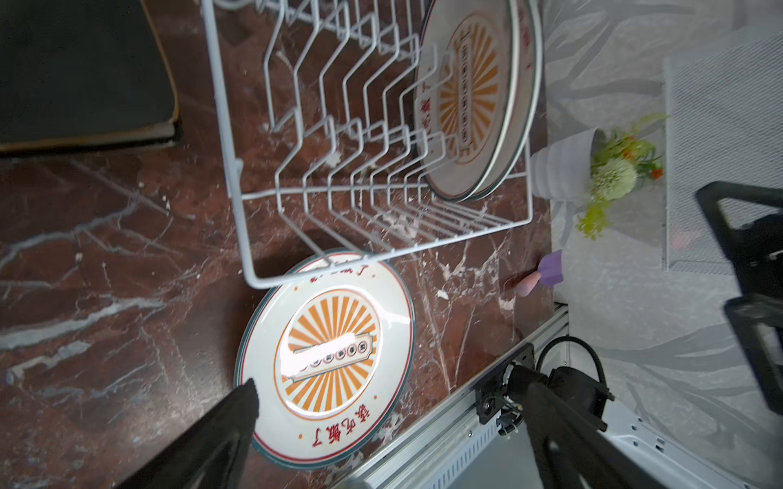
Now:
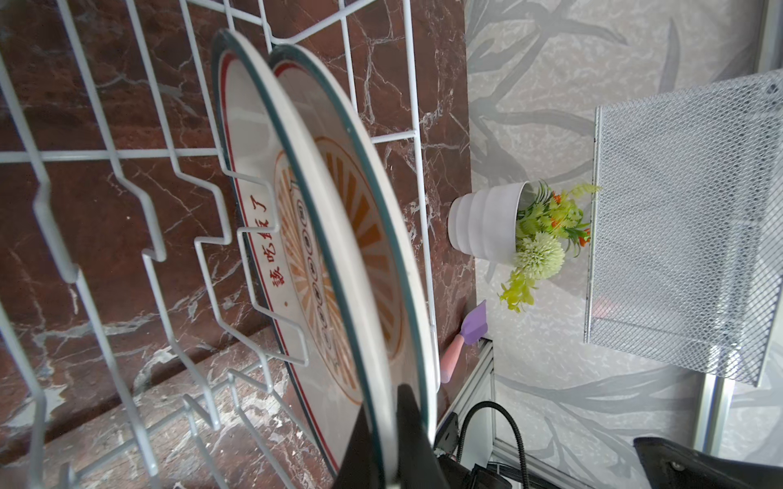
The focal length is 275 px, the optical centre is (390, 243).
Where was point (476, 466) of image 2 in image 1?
[554, 371]
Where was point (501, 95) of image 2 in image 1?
[576, 75]
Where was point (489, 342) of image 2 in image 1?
[564, 306]
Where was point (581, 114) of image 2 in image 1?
[653, 78]
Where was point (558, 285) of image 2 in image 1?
[636, 238]
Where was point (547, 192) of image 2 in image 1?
[619, 133]
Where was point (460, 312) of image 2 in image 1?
[537, 255]
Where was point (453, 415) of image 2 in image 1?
[529, 344]
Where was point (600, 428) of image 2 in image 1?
[692, 389]
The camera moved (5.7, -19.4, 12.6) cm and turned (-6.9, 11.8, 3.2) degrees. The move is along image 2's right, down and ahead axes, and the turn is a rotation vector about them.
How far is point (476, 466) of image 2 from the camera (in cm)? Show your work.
Same point in image 1: (554, 371)
Lens distortion: small, but non-square pixels can throw off triangulation
Estimated depth: about 43.7 cm
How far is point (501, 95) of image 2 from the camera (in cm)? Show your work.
Same point in image 1: (576, 75)
Lens distortion: small, but non-square pixels can throw off triangulation
Estimated depth: about 54.0 cm
